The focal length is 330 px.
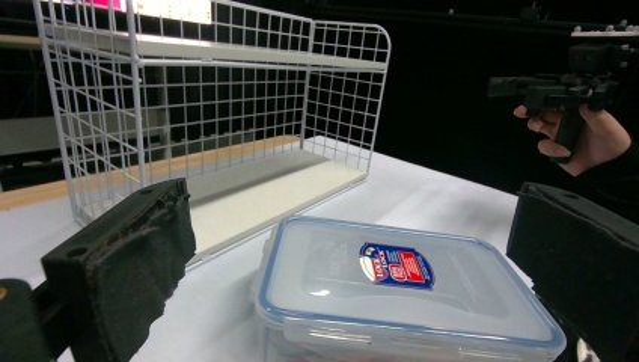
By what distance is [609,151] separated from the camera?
408mm

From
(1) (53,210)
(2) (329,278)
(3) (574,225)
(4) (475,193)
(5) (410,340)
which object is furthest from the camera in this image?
(4) (475,193)

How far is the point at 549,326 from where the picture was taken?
20.7cm

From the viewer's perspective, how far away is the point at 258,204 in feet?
1.374

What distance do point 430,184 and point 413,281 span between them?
40.7 centimetres

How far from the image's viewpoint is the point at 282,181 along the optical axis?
0.496 metres

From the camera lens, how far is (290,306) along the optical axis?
0.202m

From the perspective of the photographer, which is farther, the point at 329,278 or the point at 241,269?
the point at 241,269

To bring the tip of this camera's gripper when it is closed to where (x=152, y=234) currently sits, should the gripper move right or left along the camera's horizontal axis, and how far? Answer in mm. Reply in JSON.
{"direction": "left", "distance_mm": 47}

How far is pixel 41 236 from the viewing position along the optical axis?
1.056 feet

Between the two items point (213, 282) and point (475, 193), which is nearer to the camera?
point (213, 282)

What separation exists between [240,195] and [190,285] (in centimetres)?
16.2

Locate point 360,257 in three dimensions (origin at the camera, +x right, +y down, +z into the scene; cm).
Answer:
(3.2, 5.9, 25.6)

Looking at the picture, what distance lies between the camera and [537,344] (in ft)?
0.633

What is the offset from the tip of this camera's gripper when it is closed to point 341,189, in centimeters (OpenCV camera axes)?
(2.5, 0.5, 40.6)

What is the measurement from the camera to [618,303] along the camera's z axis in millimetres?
64

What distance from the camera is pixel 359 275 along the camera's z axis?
237 millimetres

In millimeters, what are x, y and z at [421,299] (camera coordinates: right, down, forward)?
(68, 79, 219)

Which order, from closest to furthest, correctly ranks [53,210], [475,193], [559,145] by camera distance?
1. [53,210]
2. [559,145]
3. [475,193]

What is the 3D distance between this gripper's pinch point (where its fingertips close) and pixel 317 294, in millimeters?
120

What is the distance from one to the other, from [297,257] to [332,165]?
36.2 cm

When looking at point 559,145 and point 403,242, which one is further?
point 559,145

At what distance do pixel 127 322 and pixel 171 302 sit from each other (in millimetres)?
234

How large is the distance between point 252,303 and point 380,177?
39.1 centimetres

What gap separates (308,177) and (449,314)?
34.6 centimetres

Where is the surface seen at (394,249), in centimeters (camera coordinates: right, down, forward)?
(6.2, 5.7, 27.1)

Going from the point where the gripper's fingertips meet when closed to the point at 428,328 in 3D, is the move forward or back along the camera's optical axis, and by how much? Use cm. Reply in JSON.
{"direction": "forward", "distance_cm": 8.3}
